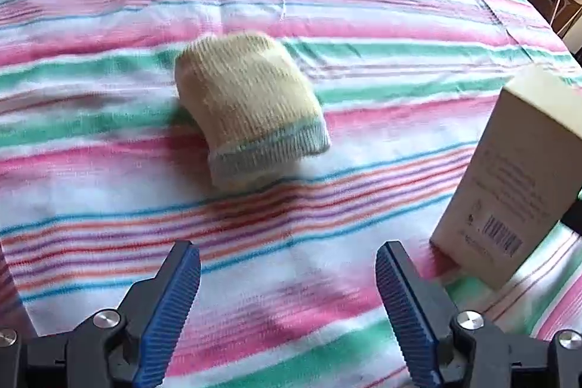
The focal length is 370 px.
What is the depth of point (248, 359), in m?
0.12
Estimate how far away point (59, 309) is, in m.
0.11
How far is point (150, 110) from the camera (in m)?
0.18
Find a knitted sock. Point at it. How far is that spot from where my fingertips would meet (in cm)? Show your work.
Where the fingertips would meet: pixel (286, 245), depth ≈ 13.1 cm
Knitted sock: pixel (251, 106), depth ≈ 15.5 cm
Ahead = object depth − fingertip depth = 15.5 − 13.1 = 2.4 cm
Right of the fingertips ≈ -1.5 cm
Down from the fingertips ≈ -5.3 cm
Straight-line distance = √(ahead² + right² + down²) = √(2.4² + (-1.5)² + (-5.3)²) = 6.0 cm
